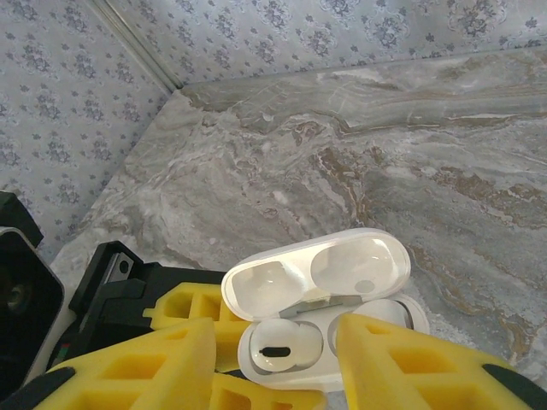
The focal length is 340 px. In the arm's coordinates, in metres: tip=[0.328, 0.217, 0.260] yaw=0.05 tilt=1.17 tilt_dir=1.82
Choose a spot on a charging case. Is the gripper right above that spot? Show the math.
Charging case: at (318, 272)
Where the gripper would land: (293, 341)
Offset right in the picture ≈ 0.013 m
Offset up in the picture ≈ 0.016 m
Picture right, in the arm's axes = (cos(yaw), sin(yaw)) = (cos(0.05), sin(0.05)) = (0.999, 0.050)
Picture up, in the arm's axes = (-sin(yaw), cos(yaw)) = (-0.050, 0.999)
Move = offset right * picture right + offset up * picture up = 0.013 * (0.999, 0.050) + 0.016 * (-0.050, 0.999) = (0.012, 0.017) m
New position = tip + move = (0.328, 0.217) + (0.012, 0.017) = (0.340, 0.234) m
Distance to move = sqrt(0.012^2 + 0.017^2) = 0.021 m
Lined up (within 0.02 m)? 0.021 >= 0.02, so no
